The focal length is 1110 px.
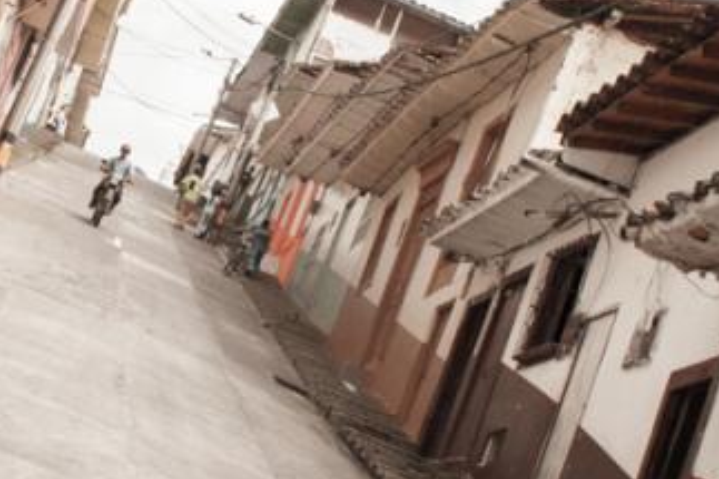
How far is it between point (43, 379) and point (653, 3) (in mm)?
10233

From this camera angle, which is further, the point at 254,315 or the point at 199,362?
the point at 254,315

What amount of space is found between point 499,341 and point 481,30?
446cm

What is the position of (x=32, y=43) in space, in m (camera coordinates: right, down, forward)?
(-10.29, -6.18, 34.19)

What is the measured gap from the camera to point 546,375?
13200mm

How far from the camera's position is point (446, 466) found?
14635 millimetres

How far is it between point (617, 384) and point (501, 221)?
3950 millimetres

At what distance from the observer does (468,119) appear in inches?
803

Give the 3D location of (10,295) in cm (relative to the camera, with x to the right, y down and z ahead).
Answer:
(-395, 63, 1223)

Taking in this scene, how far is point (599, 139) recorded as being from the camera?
1365 cm

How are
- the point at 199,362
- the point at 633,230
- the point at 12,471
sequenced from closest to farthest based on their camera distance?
the point at 12,471
the point at 633,230
the point at 199,362

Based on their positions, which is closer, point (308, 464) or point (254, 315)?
point (308, 464)

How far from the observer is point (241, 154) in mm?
45458

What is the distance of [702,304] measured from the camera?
10.5m

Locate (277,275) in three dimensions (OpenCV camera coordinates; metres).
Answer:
(-2.44, 1.05, 32.58)

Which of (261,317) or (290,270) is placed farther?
(290,270)

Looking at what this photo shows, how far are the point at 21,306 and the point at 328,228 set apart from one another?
54.5 ft

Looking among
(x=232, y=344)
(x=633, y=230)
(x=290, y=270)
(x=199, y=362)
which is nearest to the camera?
(x=633, y=230)

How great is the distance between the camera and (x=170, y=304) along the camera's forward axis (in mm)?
17564

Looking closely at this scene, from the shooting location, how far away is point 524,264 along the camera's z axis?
15.3 meters

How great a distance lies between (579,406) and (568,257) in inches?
105

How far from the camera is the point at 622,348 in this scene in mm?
11740

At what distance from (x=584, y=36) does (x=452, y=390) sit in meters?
5.41
